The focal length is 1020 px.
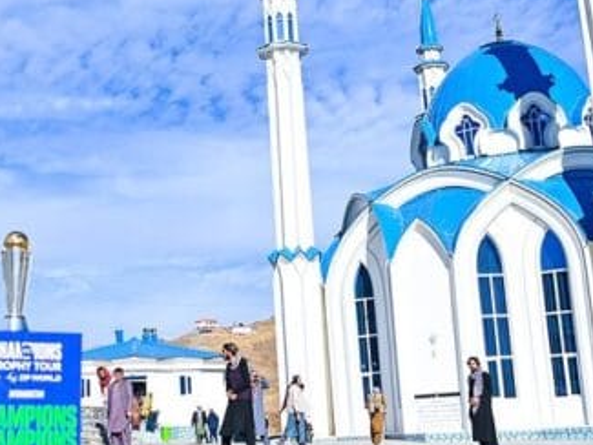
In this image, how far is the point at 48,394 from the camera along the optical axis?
6.86 meters

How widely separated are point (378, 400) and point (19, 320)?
54.0 feet

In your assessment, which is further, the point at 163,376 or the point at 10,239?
the point at 163,376

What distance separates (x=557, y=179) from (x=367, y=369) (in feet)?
26.1

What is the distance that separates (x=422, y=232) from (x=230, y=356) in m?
15.1

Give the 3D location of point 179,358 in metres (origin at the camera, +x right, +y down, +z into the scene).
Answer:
(-5.13, 5.93, 45.01)

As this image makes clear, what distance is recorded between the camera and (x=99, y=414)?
29870mm

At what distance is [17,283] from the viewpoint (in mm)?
7254

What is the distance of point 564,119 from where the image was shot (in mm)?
33837

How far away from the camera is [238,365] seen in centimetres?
1635

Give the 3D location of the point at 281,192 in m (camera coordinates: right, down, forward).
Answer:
(-0.48, -0.98, 33.03)

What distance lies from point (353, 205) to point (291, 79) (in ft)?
15.2

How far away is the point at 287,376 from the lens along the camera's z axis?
31.0 metres

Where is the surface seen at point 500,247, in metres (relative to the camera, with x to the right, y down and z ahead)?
(5.79, 0.67, 29.69)

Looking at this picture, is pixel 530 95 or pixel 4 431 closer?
pixel 4 431

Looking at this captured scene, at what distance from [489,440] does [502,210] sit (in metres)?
14.2

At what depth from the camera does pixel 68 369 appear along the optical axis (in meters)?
6.92

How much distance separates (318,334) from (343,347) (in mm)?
914

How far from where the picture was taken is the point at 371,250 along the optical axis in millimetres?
31686

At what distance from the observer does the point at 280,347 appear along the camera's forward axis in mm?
32527

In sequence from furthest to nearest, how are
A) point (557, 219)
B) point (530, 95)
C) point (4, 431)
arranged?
point (530, 95) > point (557, 219) > point (4, 431)

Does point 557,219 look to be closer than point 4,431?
No

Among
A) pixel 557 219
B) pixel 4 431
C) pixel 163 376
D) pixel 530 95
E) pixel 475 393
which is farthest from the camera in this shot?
pixel 163 376
